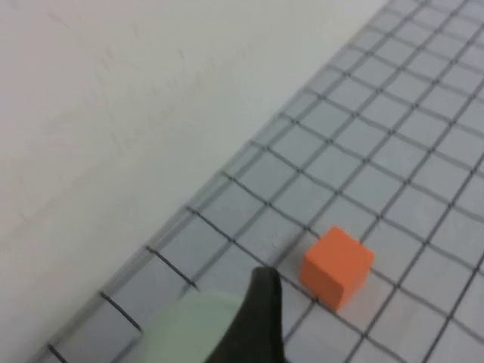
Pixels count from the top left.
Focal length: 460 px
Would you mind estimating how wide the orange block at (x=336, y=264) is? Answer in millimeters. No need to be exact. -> 54 millimetres
